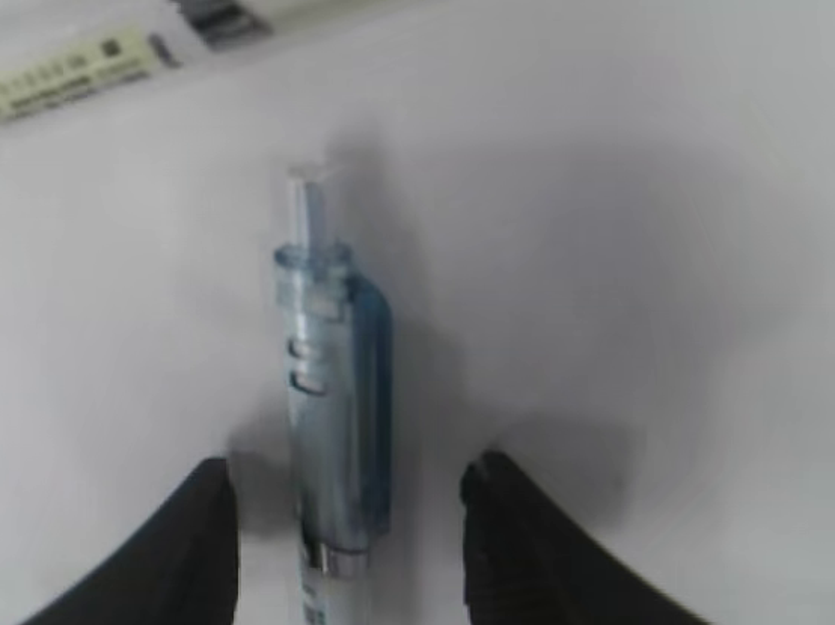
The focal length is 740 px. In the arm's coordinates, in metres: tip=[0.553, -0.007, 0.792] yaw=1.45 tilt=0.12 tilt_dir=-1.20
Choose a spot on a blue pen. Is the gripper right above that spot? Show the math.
Blue pen: at (330, 487)
Where the gripper would land: (348, 477)
Gap right in the picture ≈ -0.001 m
Gap up in the picture ≈ 0.007 m
Picture right, in the arm's axes = (cos(yaw), sin(yaw)) = (cos(1.45), sin(1.45)) = (0.121, 0.993)
Picture up, in the arm's axes = (-sin(yaw), cos(yaw)) = (-0.993, 0.121)
Move = gap right * picture right + gap up * picture up = -0.001 * (0.121, 0.993) + 0.007 * (-0.993, 0.121) = (-0.007, 0.000) m
New position = tip + move = (0.553, -0.007) + (-0.007, 0.000) = (0.546, -0.007) m
Length of the move = sqrt((-0.007)^2 + 0.000^2) = 0.007 m
Lined up (within 0.02 m)? 0.007 < 0.02, so yes
